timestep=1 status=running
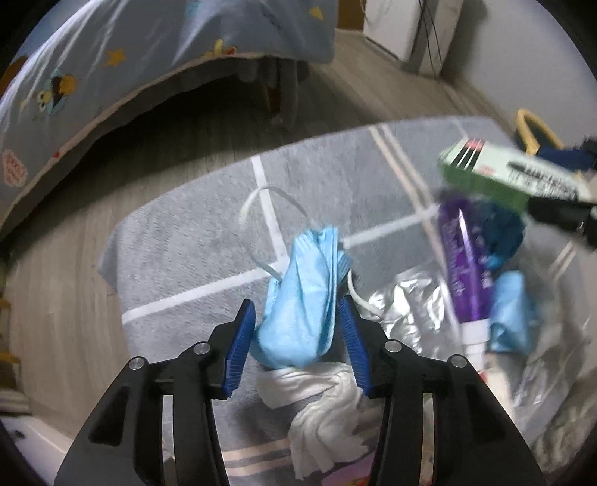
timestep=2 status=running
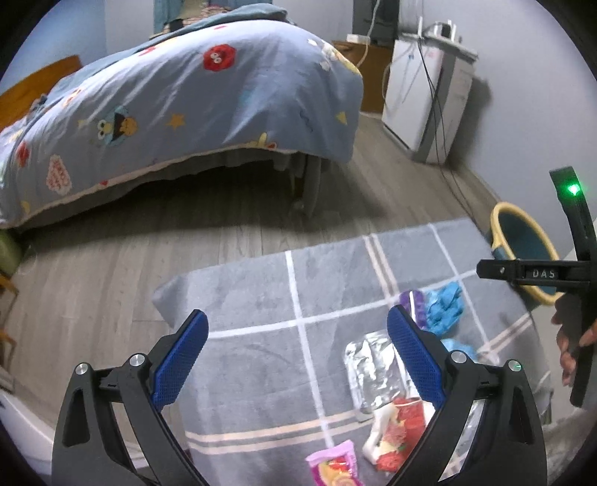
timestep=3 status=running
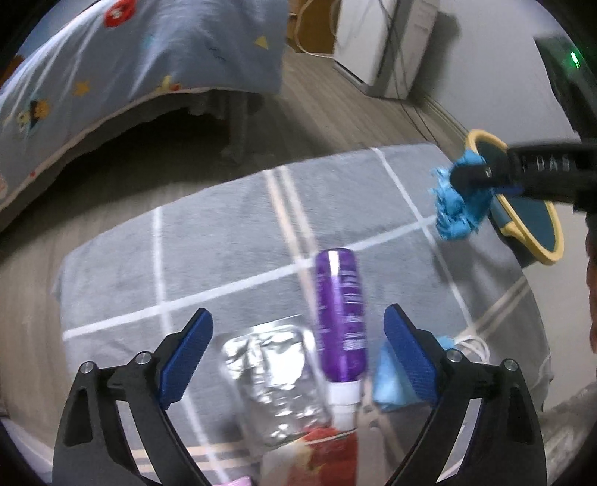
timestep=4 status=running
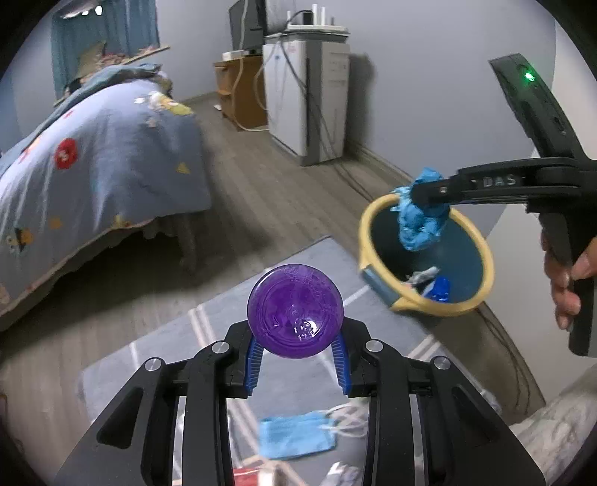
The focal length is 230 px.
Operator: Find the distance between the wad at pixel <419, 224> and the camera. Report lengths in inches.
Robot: 7.0 inches
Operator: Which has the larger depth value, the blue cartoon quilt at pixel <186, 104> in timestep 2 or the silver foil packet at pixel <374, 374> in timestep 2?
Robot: The blue cartoon quilt
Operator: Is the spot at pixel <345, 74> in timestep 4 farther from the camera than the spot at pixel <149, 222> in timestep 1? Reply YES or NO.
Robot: YES
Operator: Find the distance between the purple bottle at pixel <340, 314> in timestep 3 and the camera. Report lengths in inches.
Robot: 5.5 inches
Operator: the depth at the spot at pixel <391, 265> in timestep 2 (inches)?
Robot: 11.9 inches
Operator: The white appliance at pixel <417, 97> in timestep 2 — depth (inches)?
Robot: 29.8 inches
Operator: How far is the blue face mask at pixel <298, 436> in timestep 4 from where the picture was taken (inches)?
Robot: 7.2 inches
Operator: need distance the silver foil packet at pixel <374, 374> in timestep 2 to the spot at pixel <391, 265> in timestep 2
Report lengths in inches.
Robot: 6.0 inches
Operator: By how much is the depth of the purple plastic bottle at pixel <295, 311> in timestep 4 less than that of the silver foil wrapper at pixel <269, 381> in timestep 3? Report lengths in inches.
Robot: 2.0 inches
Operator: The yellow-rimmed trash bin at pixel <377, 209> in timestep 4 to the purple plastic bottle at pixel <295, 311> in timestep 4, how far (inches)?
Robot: 13.9 inches
